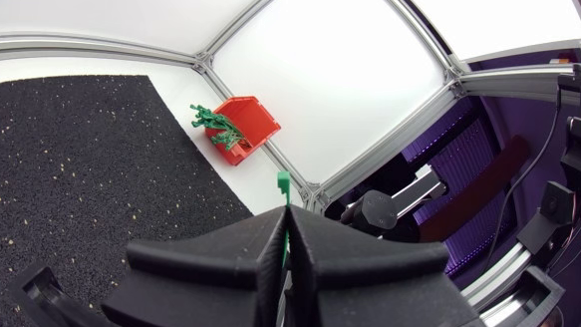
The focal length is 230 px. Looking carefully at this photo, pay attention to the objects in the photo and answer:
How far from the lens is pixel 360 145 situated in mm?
819

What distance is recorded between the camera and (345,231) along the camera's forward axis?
0.065m

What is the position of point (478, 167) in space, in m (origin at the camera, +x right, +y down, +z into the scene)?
(2.445, 0.101, 2.183)

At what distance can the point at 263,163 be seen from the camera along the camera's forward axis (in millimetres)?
769

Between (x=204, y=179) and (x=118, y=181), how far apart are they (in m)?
0.201

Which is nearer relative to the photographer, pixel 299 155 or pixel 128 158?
pixel 128 158

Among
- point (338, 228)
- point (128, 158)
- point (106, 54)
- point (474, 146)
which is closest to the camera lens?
point (338, 228)

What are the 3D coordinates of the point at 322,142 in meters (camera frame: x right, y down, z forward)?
(0.120, -0.080, 0.840)

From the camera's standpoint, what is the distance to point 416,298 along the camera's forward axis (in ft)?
0.114

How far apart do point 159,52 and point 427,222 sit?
8.522ft

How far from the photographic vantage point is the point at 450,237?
225.6 centimetres

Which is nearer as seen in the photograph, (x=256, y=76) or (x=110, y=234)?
(x=110, y=234)

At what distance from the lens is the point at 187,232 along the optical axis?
1.083 feet

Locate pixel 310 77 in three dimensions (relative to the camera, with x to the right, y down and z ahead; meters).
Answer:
(0.074, -0.313, 0.778)

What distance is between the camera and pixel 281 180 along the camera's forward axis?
0.110 meters

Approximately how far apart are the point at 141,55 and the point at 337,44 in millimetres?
657

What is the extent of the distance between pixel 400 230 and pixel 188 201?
140.5 centimetres

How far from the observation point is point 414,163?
239.7 cm

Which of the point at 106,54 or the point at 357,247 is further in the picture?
the point at 106,54

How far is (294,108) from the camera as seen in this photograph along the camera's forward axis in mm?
822

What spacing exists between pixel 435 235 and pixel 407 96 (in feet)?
6.564

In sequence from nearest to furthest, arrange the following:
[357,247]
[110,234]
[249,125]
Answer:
[357,247]
[110,234]
[249,125]

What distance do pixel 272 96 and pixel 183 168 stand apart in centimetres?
50.7
